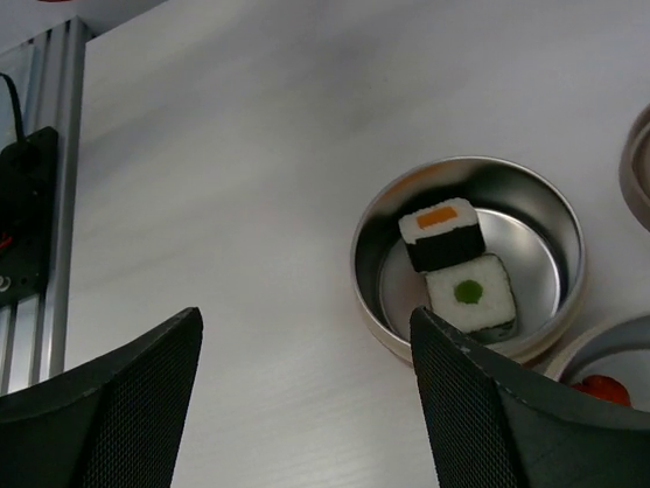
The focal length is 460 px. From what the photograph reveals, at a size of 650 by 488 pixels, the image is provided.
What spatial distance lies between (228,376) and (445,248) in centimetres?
15.7

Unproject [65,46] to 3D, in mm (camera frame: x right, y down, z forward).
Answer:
(-320, -244, 560)

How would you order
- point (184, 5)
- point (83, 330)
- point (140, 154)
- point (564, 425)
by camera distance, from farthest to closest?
point (184, 5) > point (140, 154) > point (83, 330) > point (564, 425)

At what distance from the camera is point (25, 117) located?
1.678ft

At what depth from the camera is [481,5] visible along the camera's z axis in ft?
1.220

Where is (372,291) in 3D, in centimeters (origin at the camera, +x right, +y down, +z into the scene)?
(2.6, 2.6, 25.4)

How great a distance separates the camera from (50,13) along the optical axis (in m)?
0.580

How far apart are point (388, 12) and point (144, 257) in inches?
11.55

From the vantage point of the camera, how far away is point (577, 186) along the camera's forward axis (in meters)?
0.275

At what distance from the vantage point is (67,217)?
0.415 metres

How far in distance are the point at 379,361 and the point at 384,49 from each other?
0.258 meters

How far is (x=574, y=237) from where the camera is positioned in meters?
0.216

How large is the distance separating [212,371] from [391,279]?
0.426ft

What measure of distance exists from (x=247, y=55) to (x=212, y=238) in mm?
199

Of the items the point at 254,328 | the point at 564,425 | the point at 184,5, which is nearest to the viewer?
the point at 564,425

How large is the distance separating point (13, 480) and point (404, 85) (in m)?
0.352

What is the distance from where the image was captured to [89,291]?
14.23 inches

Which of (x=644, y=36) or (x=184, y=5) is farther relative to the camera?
(x=184, y=5)

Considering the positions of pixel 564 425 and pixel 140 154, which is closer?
pixel 564 425

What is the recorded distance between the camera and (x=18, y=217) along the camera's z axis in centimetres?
40.3

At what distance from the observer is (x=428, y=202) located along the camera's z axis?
0.266 meters

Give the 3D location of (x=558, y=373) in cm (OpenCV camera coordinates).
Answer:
(9.4, 5.2, 18.4)

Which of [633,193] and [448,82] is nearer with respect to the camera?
[633,193]
